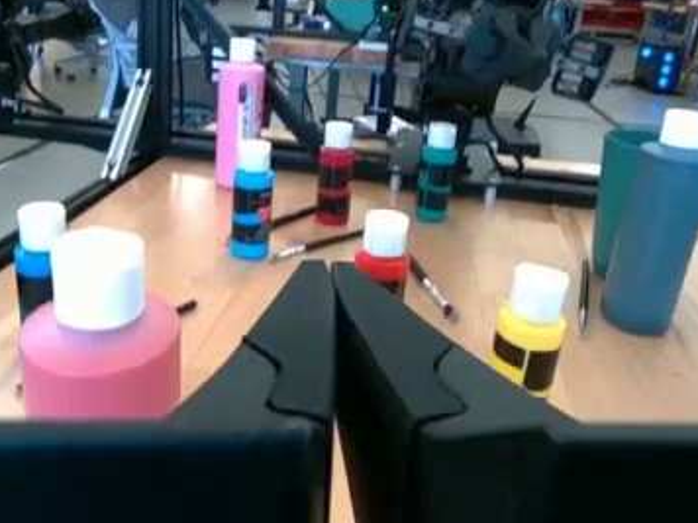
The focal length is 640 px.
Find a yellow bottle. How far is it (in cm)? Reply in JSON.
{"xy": [532, 330], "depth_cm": 32.7}
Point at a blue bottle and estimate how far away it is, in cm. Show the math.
Pixel: (675, 173)
Edge pixels: (626, 332), (694, 113)
Size in the image = √((694 − 626)² + (332 − 113)²) = 229 px
Physical size ≈ 16.4 cm
Depth = focal length × physical size / size in the image = 640 × 16.4 / 229 = 45.8 cm
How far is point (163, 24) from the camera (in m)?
0.763
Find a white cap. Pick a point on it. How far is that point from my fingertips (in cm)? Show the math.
Where the fingertips would meet: at (335, 288), depth ≈ 10.9 cm
White cap: at (95, 253), depth ≈ 18.8 cm
Ahead = object depth − fingertip depth = 18.8 − 10.9 = 7.9 cm
Right of the fingertips ≈ -6.3 cm
Down from the fingertips ≈ 0.3 cm
Distance = √(ahead² + right² + down²) = √(7.9² + (-6.3)² + 0.3²) = 10.1 cm
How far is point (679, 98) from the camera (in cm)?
522.6
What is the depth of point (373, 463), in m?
0.075
